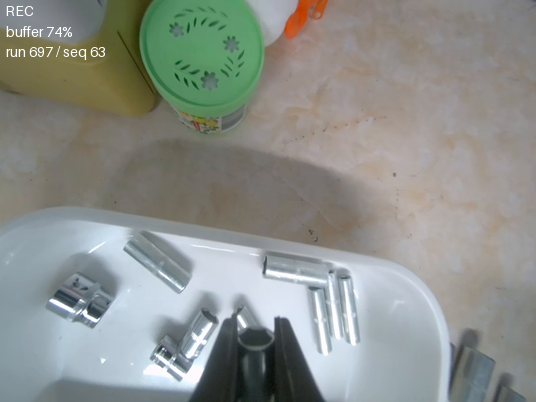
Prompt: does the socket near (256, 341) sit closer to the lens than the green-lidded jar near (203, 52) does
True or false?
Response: true

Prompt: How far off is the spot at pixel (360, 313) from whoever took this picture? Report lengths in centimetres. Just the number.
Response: 18.2

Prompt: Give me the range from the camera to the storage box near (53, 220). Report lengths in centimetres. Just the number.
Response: 9.8

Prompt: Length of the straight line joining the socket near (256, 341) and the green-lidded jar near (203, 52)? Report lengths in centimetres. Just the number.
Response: 13.3

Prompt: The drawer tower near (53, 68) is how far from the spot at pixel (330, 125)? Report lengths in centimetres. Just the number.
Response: 18.1

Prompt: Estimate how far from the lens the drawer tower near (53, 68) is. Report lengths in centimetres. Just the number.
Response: 11.1

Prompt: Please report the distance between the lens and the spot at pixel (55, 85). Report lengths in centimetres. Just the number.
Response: 12.8

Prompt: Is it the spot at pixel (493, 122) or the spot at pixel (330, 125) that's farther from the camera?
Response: spot at pixel (493, 122)

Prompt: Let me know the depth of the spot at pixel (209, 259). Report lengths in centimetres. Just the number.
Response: 16.4

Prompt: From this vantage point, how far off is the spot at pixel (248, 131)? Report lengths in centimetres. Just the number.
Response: 17.8

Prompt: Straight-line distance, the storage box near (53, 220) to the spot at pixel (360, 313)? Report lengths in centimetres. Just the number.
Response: 20.5

